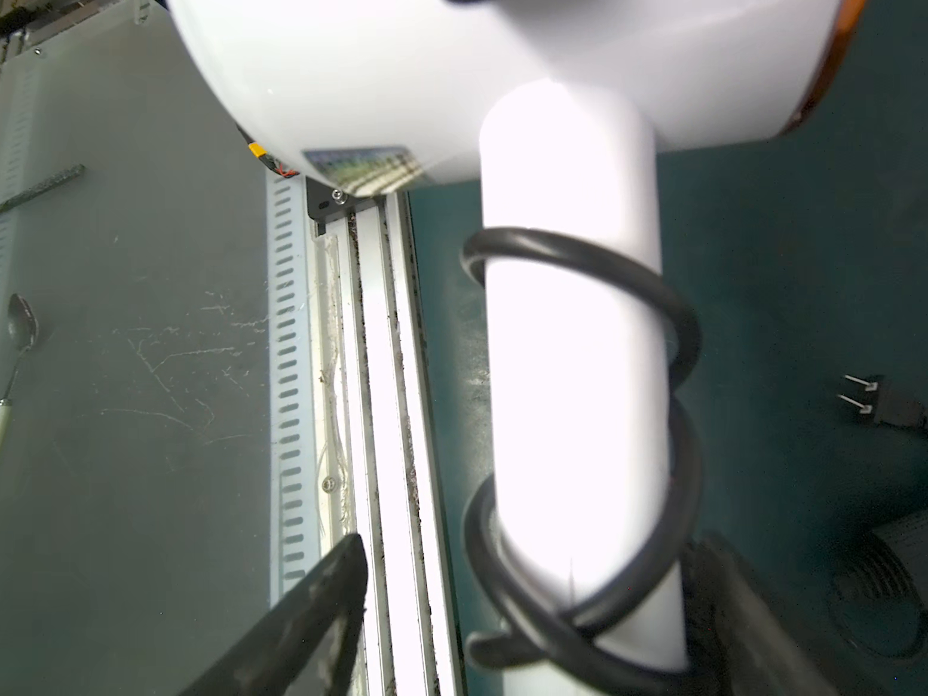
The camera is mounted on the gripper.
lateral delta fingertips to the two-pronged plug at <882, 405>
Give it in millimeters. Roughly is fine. 201 mm right
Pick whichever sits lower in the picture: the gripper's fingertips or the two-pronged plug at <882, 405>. the gripper's fingertips
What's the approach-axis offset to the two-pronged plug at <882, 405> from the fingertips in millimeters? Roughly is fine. 124 mm
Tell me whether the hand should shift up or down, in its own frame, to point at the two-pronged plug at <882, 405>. down
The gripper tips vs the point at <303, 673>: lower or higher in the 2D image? higher
